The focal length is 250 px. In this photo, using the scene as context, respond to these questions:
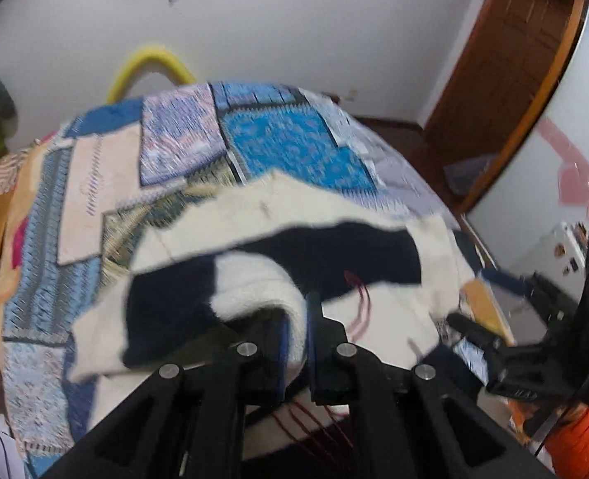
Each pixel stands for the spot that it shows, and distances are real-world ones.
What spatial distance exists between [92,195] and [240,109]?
13.91 inches

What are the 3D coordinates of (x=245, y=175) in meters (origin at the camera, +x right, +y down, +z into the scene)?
(-0.073, -0.095, 0.366)

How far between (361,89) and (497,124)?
1.05m

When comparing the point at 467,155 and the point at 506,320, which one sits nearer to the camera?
the point at 506,320

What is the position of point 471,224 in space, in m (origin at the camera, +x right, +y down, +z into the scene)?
(1.024, -0.088, 1.214)

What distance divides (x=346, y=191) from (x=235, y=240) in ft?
0.79

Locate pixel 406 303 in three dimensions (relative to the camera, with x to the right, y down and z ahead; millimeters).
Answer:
(133, 76, 274)

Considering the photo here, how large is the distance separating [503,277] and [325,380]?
0.22 m

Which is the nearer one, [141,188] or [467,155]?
[141,188]

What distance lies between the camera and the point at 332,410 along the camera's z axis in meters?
0.17

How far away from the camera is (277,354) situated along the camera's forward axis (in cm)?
8.3

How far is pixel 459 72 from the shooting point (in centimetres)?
137.4

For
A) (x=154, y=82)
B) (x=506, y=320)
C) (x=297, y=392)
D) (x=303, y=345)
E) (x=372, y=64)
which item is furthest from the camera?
(x=372, y=64)

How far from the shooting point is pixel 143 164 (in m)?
0.39

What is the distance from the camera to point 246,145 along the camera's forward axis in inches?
17.60

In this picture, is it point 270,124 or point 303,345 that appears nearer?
point 303,345

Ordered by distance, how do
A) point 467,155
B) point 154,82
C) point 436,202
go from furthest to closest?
point 467,155 → point 154,82 → point 436,202

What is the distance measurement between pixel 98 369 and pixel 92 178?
0.38 meters

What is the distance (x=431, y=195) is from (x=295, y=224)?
41.2 centimetres

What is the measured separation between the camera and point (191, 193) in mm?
373

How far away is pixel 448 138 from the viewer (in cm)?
171.6

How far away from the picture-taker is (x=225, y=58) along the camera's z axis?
40.56 inches

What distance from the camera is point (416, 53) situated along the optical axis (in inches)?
52.50
